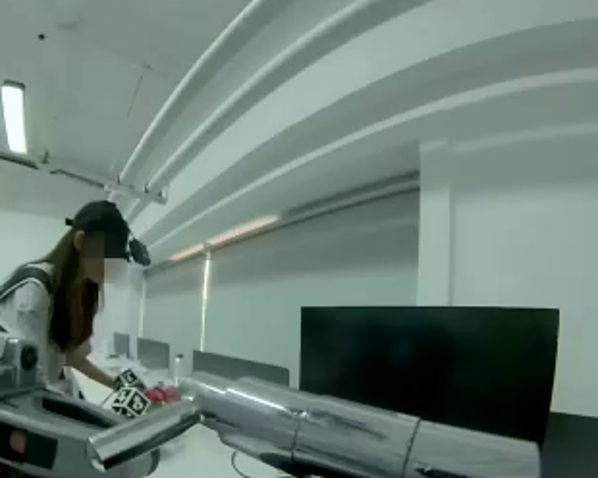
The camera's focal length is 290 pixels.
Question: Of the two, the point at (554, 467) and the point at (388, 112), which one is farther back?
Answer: the point at (388, 112)

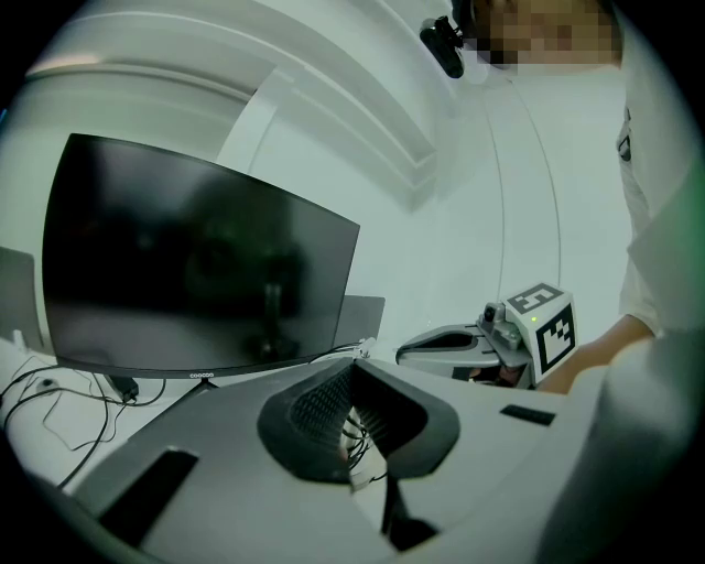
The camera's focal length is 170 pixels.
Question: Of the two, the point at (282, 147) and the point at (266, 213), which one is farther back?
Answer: the point at (282, 147)

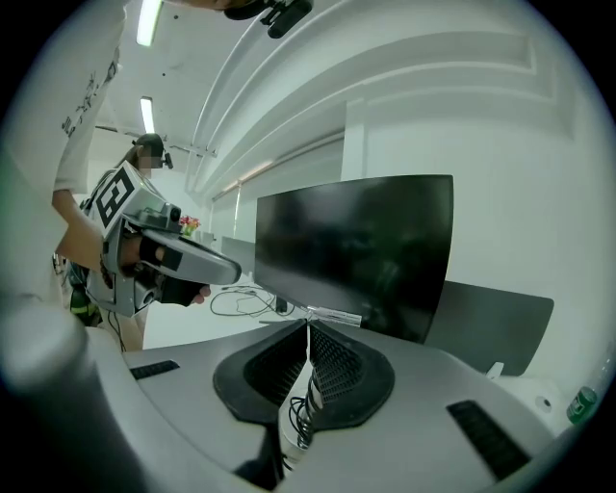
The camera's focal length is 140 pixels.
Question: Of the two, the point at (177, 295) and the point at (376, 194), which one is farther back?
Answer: the point at (376, 194)

